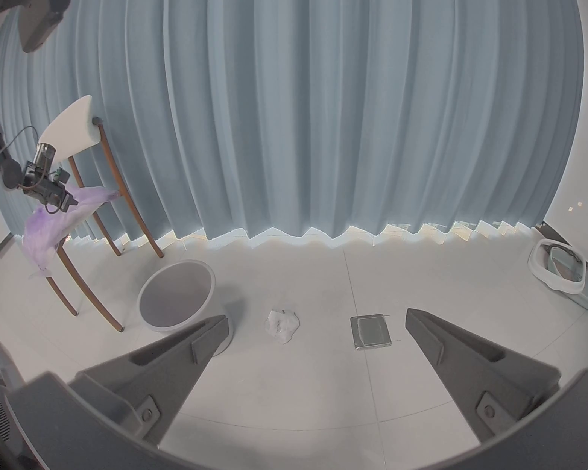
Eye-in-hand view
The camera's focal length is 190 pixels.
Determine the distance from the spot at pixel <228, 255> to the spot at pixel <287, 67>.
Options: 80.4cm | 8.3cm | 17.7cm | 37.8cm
80.4cm
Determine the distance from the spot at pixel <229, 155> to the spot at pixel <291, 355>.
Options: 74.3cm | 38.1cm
74.3cm
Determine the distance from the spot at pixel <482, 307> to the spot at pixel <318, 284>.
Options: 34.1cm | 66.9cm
66.9cm
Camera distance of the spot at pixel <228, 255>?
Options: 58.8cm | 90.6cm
90.6cm
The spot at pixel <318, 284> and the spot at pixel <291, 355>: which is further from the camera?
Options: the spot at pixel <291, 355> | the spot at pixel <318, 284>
the spot at pixel <318, 284>
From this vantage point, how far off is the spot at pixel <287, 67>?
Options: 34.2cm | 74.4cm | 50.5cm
50.5cm
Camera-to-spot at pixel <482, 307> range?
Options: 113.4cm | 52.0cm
52.0cm
